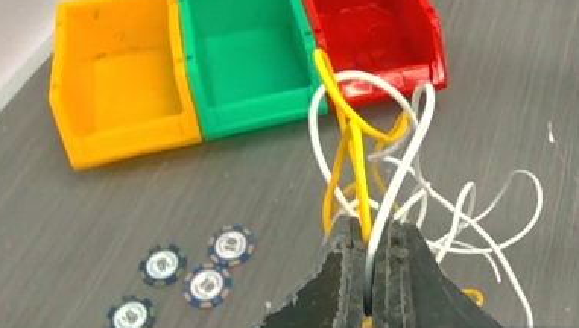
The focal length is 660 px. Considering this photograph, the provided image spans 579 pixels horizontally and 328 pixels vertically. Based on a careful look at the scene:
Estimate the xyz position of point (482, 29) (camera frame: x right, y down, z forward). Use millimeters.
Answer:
(218, -152, 716)

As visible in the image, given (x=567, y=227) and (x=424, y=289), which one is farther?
(x=567, y=227)

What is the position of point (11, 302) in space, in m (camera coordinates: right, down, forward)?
(-0.229, 0.116, 0.592)

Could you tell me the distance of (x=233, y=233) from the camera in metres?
0.60

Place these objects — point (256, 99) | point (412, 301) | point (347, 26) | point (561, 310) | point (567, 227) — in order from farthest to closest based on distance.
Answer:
1. point (347, 26)
2. point (256, 99)
3. point (567, 227)
4. point (561, 310)
5. point (412, 301)

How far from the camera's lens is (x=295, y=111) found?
0.63m

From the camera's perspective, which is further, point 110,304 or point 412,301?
point 110,304

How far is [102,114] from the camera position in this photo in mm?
709

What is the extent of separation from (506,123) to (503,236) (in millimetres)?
131

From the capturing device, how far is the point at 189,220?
61.6 centimetres

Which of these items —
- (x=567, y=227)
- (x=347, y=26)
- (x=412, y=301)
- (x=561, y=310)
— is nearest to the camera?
(x=412, y=301)

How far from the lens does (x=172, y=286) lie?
57.7cm

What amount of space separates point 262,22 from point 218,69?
3.02 inches

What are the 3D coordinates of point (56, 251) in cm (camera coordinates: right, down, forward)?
(-20.0, 7.7, 61.6)

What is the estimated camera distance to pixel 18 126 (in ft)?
2.35

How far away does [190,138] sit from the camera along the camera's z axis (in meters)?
0.64

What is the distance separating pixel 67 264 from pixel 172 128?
14.9 cm

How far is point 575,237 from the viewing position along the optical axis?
54.6 cm

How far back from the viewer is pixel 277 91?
0.69m

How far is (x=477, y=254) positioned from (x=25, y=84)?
516 mm

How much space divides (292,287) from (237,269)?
5.2cm

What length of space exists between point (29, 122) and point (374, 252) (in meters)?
0.66

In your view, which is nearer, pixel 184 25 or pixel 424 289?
pixel 424 289
